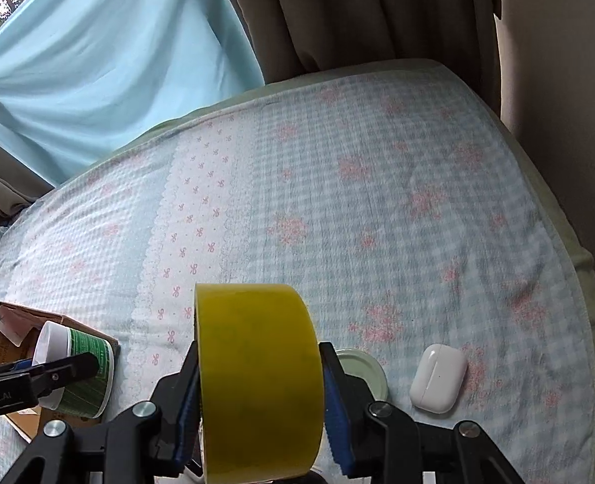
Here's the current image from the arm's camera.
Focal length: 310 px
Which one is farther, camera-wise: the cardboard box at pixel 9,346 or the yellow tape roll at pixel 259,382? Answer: the cardboard box
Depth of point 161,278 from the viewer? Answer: 40.2 cm
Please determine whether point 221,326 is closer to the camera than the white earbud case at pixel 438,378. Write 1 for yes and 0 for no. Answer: 1
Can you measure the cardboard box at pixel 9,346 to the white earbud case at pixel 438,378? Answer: 70.5 cm
